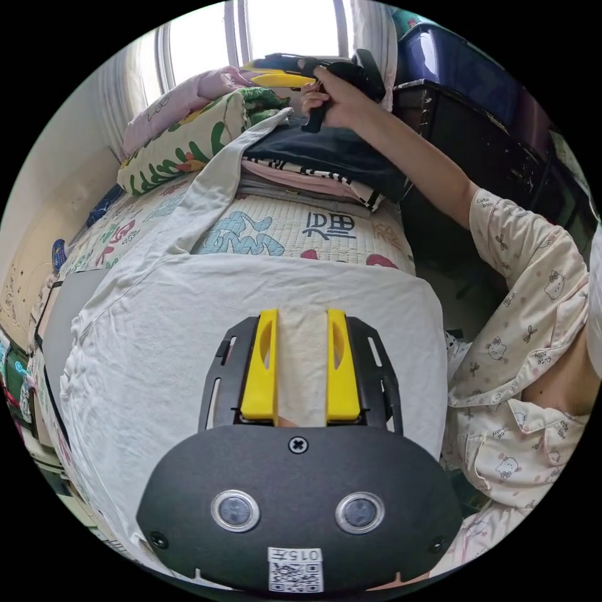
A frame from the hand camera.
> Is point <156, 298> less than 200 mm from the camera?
no
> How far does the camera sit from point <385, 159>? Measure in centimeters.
36 cm.
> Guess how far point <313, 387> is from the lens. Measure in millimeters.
Somewhere near 202 mm.
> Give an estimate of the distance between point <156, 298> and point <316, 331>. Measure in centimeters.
It comes to 30 cm.
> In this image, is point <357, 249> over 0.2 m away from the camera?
yes
